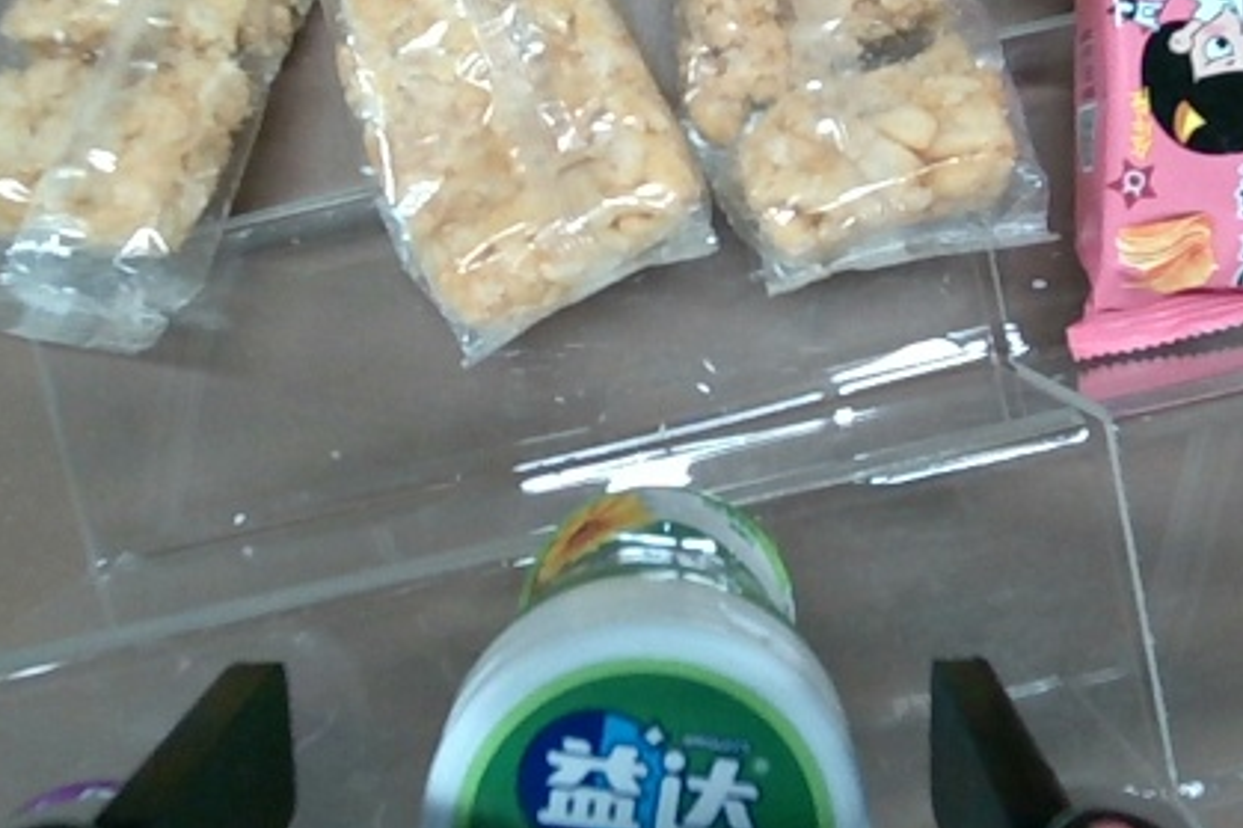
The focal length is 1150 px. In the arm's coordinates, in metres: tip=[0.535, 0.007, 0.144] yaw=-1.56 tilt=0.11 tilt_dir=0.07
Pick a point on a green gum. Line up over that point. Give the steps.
Green gum: at (645, 793)
Going straight down, the gripper lands at: (620, 676)
Error right in the image ≈ 0.005 m
Error up in the image ≈ -0.006 m
Image right, in the arm's axes = (cos(yaw), sin(yaw)) = (cos(-1.56), sin(-1.56)) = (0.011, -1.000)
Image up, in the arm's axes = (-sin(yaw), cos(yaw)) = (1.000, 0.011)
Move = error right × image right + error up × image up = 0.005 × (0.011, -1.000) + (-0.006) × (1.000, 0.011) = (-0.006, -0.005) m
Target = tip + move = (0.535, 0.007) + (-0.006, -0.005) = (0.529, 0.002) m
Distance to move = √((-0.006)² + (-0.005)²) = 0.008 m
Lined up before the move (within 0.02 m)? 0.008 < 0.02, so yes
